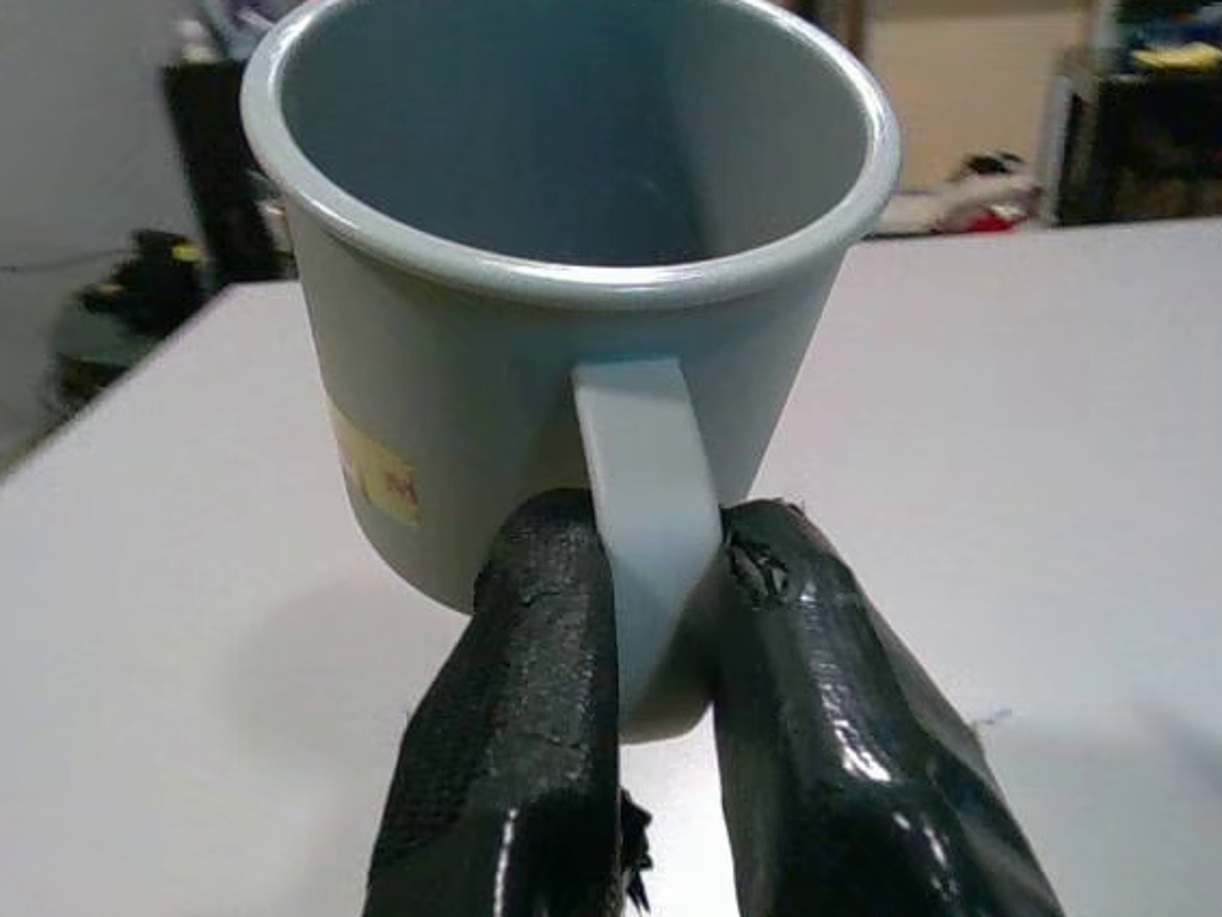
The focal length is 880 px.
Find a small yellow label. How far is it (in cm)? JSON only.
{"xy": [375, 468], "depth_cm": 12.4}
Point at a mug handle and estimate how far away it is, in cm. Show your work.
Position in the image: (645, 446)
Opposite edges: (633, 362), (686, 728)
Apparent span = √((686 - 633)² + (728 - 362)²) = 370 px
Actual span ≈ 3.8 cm
Depth = focal length × actual span / apparent span = 880 × 3.8 / 370 = 9.0 cm
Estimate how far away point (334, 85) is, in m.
0.120
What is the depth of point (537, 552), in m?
0.079
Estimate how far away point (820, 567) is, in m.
0.074
